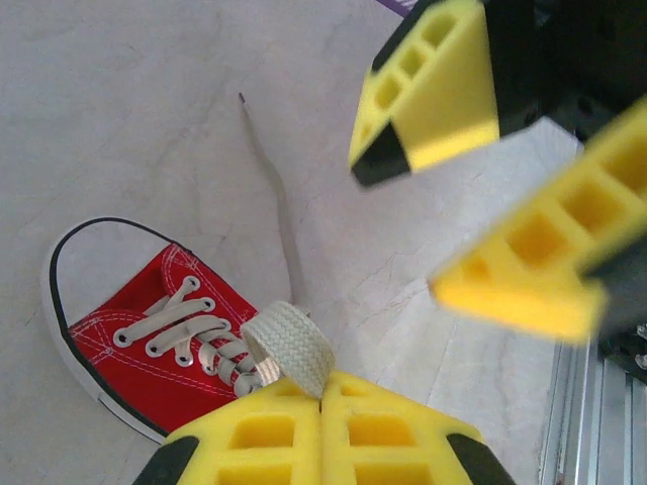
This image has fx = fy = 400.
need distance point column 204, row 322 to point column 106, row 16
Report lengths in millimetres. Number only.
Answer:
341
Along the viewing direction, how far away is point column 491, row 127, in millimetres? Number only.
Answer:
146
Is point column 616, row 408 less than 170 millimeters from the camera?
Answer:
no
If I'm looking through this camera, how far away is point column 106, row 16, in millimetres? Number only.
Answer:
377
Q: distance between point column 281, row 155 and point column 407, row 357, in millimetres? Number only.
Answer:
201
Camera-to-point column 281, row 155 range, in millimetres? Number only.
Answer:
355
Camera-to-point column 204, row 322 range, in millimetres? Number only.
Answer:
207
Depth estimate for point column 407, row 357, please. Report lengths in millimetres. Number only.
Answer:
291
